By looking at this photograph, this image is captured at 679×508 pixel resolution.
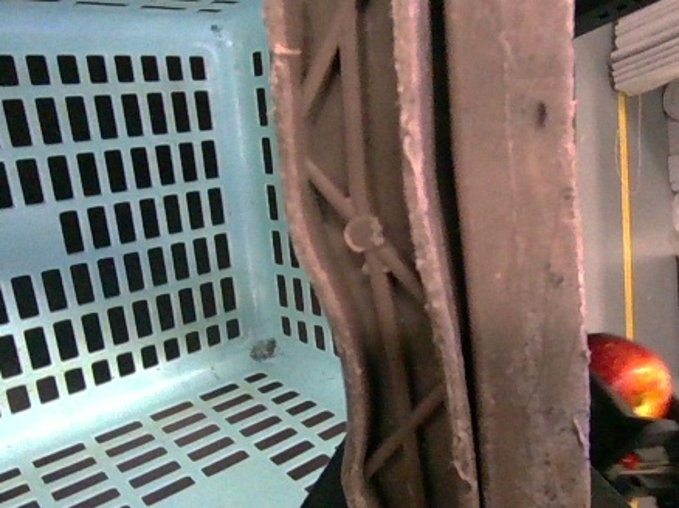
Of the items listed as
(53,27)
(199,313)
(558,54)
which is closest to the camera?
(558,54)

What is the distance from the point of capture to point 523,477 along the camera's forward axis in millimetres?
65

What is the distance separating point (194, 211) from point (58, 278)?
80 millimetres

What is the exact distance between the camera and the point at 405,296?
0.074m

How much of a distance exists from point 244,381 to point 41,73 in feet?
0.630

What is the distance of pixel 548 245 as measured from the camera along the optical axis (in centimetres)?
6.7

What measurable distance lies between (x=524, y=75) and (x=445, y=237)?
0.019 m

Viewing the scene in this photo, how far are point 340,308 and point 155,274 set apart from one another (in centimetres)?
29.5

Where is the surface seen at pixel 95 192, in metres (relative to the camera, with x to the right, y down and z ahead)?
(-0.123, -0.030, 0.325)

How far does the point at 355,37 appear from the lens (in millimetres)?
71

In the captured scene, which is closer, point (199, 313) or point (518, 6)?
point (518, 6)

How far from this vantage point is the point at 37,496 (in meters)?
0.288

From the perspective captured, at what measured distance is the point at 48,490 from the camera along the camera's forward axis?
29.2cm

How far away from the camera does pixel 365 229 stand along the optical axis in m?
0.073

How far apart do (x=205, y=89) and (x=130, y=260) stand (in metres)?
0.102

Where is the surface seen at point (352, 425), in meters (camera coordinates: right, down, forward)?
(0.002, 0.020, 0.073)

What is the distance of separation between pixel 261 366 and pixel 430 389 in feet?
1.062

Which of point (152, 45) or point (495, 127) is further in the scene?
point (152, 45)

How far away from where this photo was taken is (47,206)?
312mm

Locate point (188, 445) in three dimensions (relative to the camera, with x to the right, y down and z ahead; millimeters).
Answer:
(-78, 99, 320)

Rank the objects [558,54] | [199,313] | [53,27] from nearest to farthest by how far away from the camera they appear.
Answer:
[558,54], [53,27], [199,313]

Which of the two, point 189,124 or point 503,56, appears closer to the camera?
point 503,56

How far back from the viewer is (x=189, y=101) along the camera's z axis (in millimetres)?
348
